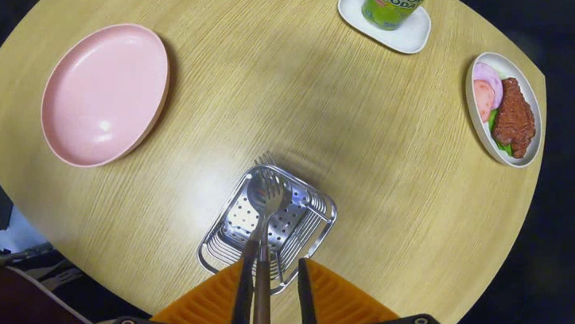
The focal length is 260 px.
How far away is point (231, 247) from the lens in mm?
266

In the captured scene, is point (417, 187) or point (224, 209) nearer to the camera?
point (224, 209)

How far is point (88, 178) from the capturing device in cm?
25.8

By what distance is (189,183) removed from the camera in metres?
0.270

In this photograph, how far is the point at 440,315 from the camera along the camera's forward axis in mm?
287

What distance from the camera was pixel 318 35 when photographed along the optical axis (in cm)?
28.9

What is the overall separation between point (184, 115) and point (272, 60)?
124 mm

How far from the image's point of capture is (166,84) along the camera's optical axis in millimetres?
247

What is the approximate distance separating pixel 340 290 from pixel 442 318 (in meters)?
0.368

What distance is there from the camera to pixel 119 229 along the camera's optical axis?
0.852 ft

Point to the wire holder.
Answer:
(276, 227)

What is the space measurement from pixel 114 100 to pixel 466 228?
1.648ft

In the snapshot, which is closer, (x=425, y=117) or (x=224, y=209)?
(x=224, y=209)

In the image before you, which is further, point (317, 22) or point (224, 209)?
point (317, 22)

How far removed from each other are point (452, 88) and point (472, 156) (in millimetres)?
111

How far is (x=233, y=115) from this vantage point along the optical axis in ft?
0.909

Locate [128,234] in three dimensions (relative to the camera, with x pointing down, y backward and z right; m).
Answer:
(0.101, -0.261, -0.190)

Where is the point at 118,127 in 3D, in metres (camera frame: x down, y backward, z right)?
(-0.046, -0.260, -0.200)
